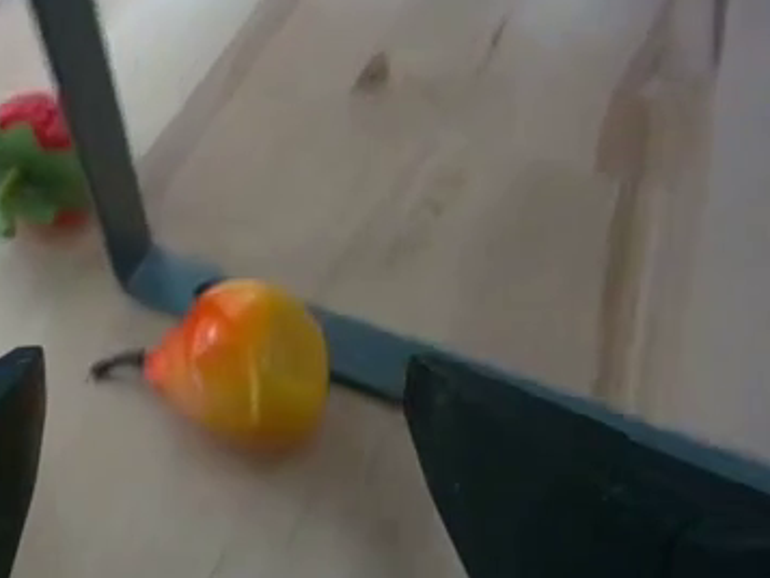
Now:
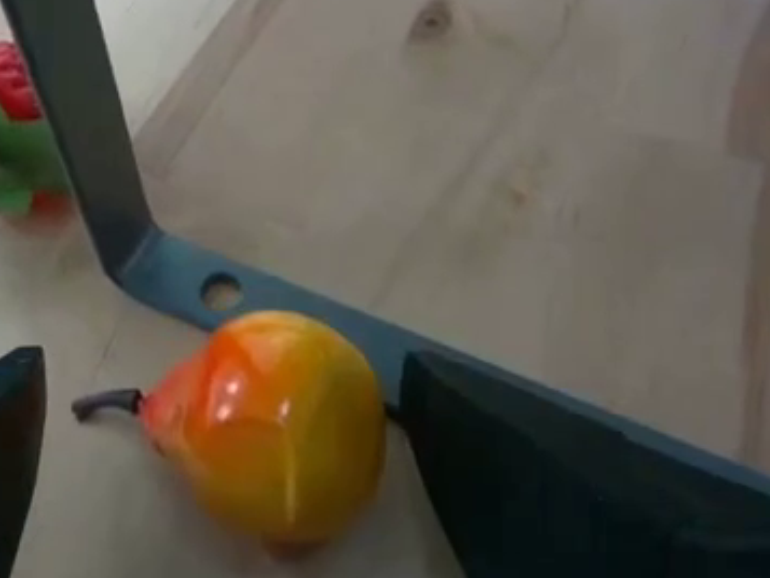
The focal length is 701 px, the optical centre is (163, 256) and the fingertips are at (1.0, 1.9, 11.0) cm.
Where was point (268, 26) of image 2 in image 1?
[243, 81]
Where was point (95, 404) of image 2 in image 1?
[110, 363]
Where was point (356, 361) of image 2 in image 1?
[302, 314]
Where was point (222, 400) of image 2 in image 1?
[203, 344]
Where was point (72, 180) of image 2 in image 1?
[91, 191]
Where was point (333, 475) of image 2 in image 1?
[285, 392]
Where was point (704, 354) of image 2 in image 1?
[569, 325]
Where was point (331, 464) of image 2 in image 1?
[283, 384]
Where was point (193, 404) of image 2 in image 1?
[182, 351]
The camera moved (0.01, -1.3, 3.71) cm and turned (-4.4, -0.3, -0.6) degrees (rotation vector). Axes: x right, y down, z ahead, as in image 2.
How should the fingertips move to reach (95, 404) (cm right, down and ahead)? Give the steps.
Match in image 1: (110, 363)
Lens distortion: small
With the camera's turn undone = (110, 363) rotated by (4.4, 0.3, 0.6) degrees = (113, 308)
Parallax in y = 308 − 404 = -96 px
Pixels from centre = 308 − 256 = 52 px
Depth = (focal length × move down − pixels from centre × move ahead) ÷ parallax = (701 × (-1.3) − 52 × 3.71) ÷ (-96) = (-911.3 − 192.92) ÷ (-96) = -1104.22 ÷ (-96) = 11.5 cm
Right of the camera = (x − centre x) × depth ÷ focal length = (95 − 163) × 11.5 ÷ 701 = -1.1 cm
Down from the camera = (y − centre y) × depth ÷ focal length = (404 − 256) × 11.5 ÷ 701 = 2.4 cm
Offset = (right, down, depth) − fingertips = (-1.1, 2.4, 11.5) − (1.0, 1.9, 11.0) = (-2.1, 0.5, 0.5) cm
Between the fingers? maybe
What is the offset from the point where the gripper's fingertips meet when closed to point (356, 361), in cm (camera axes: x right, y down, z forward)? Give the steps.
Match in image 1: (302, 314)
Lens distortion: small
With the camera's turn undone = (302, 314) rotated by (4.4, 0.3, 0.6) degrees = (305, 262)
Parallax in y = 262 − 361 = -99 px
Pixels from centre = 262 − 256 = 6 px
Depth = (focal length × move down − pixels from centre × move ahead) ÷ parallax = (701 × (-1.3) − 6 × 3.71) ÷ (-99) = (-911.3 − 22.26) ÷ (-99) = -933.56 ÷ (-99) = 9.4 cm
Right of the camera = (x − centre x) × depth ÷ focal length = (356 − 163) × 9.4 ÷ 701 = 2.6 cm
Down from the camera = (y − centre y) × depth ÷ focal length = (361 − 256) × 9.4 ÷ 701 = 1.4 cm
Offset = (right, down, depth) − fingertips = (2.6, 1.4, 9.4) − (1.0, 1.9, 11.0) = (1.6, -0.5, -1.6) cm
Between the fingers? yes
